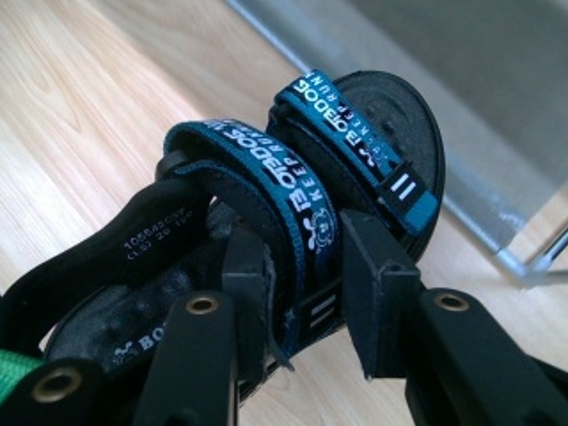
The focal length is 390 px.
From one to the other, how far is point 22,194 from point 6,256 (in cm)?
5.0

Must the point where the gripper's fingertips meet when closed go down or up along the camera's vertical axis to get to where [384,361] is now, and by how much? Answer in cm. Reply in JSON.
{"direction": "down", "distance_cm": 2.3}

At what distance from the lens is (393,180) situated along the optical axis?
11.8cm

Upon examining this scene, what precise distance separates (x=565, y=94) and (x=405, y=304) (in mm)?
354

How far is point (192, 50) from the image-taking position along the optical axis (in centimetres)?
33.1

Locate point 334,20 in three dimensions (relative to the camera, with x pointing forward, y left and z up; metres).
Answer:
(0.340, -0.044, 0.170)

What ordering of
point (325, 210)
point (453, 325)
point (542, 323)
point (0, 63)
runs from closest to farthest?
point (453, 325) → point (325, 210) → point (542, 323) → point (0, 63)

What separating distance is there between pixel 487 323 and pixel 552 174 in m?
0.32

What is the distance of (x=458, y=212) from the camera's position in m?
0.30

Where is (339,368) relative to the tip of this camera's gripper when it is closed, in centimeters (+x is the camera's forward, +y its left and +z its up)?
(17.0, -3.6, -10.7)

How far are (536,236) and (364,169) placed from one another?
0.26 m

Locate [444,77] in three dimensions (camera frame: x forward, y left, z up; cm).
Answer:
(33.1, -13.6, 11.6)

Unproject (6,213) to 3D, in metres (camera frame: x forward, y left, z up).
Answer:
(0.297, 0.221, -0.001)

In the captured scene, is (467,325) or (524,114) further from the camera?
(524,114)

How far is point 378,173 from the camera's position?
4.59 inches

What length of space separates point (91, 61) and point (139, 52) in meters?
0.04

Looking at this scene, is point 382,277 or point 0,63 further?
point 0,63

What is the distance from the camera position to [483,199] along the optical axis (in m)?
0.31

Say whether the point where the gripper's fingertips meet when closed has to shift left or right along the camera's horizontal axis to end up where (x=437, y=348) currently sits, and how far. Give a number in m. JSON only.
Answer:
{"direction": "right", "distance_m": 0.019}

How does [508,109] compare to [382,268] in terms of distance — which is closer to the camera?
[382,268]

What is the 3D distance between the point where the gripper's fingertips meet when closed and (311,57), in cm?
26.1

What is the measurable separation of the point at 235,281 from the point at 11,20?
393mm

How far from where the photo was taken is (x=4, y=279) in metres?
0.29

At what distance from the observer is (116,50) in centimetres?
32.8

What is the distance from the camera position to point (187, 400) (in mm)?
49

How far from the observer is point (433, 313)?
66 millimetres

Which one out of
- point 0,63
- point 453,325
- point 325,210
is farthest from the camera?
point 0,63
